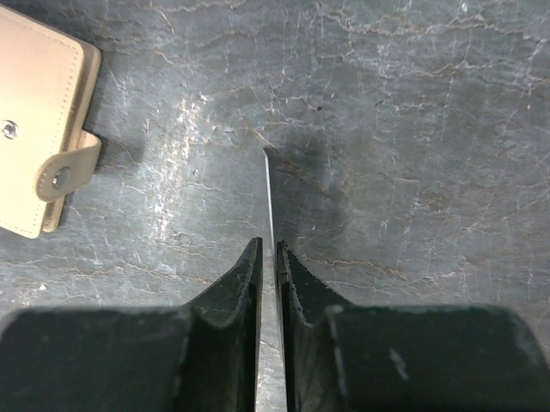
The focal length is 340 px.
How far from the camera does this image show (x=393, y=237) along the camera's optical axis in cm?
17.6

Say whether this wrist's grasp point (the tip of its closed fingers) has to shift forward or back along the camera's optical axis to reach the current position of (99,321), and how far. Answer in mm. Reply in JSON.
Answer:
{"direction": "back", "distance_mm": 116}

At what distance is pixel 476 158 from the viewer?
0.16 m

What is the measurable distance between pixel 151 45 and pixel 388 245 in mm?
157

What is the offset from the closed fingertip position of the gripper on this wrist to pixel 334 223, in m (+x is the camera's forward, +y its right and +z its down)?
(0.028, 0.034, -0.009)

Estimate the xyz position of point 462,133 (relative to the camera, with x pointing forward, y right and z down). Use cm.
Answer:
(16.1, 9.1, -3.6)

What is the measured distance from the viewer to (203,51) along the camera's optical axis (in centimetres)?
16.2

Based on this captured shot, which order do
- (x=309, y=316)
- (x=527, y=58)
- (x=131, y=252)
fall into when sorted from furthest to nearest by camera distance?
(x=131, y=252) → (x=527, y=58) → (x=309, y=316)

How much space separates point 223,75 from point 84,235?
119 mm

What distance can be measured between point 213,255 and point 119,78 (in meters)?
0.10

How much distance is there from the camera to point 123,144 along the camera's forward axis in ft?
0.58

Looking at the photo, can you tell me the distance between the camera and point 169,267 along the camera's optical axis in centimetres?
19.2

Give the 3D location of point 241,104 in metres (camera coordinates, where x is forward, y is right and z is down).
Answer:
(0.167, -0.016, -0.051)

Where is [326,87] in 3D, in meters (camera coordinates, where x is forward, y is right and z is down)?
(0.161, 0.026, -0.058)

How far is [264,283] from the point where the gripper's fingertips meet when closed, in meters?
0.05

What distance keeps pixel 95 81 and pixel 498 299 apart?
9.44 inches

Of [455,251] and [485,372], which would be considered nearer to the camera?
[485,372]

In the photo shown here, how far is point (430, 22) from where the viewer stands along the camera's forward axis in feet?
0.50

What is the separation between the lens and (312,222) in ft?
0.58

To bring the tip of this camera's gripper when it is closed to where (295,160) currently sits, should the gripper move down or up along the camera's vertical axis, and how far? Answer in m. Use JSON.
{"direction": "up", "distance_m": 0.042}

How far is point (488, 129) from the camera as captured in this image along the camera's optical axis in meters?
0.16

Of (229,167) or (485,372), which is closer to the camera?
(485,372)

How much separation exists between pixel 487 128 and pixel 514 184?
0.03 m

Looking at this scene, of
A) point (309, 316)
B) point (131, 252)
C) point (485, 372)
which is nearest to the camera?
point (485, 372)

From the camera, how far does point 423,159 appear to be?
0.17m

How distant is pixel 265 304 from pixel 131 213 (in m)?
0.09
